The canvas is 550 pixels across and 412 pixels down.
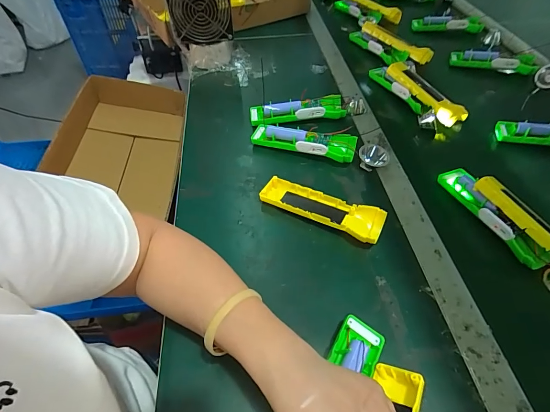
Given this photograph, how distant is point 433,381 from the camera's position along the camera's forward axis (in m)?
0.307

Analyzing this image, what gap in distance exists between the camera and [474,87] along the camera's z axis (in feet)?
2.372

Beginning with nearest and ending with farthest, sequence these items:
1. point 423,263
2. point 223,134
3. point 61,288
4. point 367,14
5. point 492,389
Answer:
1. point 61,288
2. point 492,389
3. point 423,263
4. point 223,134
5. point 367,14

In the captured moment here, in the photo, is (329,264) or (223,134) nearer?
(329,264)

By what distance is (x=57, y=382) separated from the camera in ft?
0.599

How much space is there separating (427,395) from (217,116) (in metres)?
0.504

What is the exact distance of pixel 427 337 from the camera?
332 mm

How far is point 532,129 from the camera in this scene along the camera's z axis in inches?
20.35

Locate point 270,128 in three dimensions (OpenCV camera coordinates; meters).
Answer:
(-0.007, -0.127, 0.526)

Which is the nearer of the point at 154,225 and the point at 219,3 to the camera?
the point at 154,225

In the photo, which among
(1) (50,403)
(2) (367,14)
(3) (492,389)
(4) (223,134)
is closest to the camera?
(1) (50,403)

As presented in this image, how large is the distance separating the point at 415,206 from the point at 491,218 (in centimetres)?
9.0

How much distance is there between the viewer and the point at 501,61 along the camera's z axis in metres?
0.673

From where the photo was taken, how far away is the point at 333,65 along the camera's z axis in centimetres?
70.0

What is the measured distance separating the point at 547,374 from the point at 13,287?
2.830 ft

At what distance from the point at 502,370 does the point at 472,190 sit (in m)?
0.222

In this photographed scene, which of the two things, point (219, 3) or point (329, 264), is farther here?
point (219, 3)

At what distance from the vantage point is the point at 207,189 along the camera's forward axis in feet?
1.550

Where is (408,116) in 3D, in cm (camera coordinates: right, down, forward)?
(24.5, -16.4, 59.3)

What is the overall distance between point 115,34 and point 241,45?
131.4 centimetres

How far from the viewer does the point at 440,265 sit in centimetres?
38.4

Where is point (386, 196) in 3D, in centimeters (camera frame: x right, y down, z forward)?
(15.5, -1.3, 45.0)

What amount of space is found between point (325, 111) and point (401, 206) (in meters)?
0.214
